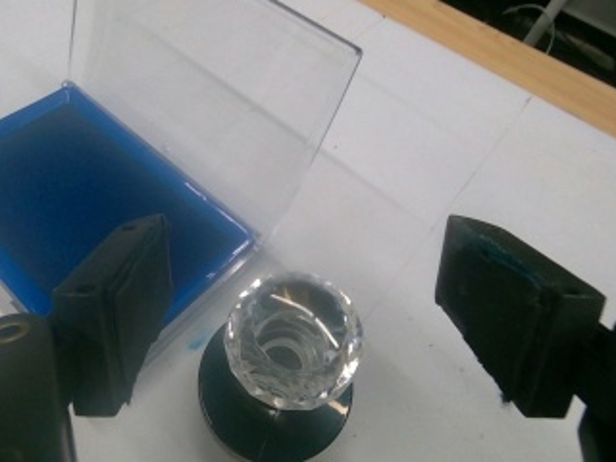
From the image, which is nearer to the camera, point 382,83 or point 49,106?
point 49,106

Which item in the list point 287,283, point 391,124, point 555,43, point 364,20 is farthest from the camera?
point 555,43

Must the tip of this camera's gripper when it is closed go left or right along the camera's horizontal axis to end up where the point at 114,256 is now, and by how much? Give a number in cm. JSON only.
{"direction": "left", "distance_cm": 3.5}

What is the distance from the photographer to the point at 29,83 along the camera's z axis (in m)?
0.222

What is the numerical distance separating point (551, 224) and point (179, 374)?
0.204m

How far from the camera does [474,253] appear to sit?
9.0 cm

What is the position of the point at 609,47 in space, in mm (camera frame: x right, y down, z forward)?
(933, -573, 1385)

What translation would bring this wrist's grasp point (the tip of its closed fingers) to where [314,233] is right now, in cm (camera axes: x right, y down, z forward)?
(0.4, -0.5, 9.0)

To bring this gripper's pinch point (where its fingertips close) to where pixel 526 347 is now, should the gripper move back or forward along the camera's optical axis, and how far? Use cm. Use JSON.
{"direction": "back", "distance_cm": 3.6}

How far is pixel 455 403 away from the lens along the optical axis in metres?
0.171

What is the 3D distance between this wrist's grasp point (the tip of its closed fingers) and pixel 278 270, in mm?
77

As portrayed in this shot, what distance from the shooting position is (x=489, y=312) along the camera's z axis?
0.086 metres

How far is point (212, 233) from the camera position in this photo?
174mm

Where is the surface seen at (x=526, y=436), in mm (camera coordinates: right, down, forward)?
(84, 80, 170)

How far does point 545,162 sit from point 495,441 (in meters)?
0.169

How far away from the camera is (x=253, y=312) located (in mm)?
102

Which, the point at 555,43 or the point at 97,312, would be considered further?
the point at 555,43

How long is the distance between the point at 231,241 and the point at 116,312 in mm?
106

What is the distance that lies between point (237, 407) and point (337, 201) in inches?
4.63

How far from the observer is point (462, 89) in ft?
0.945

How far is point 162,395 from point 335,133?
0.165 metres

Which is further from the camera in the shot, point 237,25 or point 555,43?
point 555,43

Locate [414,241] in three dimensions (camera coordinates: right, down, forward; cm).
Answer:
(5.2, 0.5, 21.1)

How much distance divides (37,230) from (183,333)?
0.073 metres

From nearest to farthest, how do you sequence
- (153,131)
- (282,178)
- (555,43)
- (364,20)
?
(282,178) < (153,131) < (364,20) < (555,43)

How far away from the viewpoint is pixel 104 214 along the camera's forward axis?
0.170 m

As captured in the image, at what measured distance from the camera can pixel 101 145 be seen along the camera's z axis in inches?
7.47
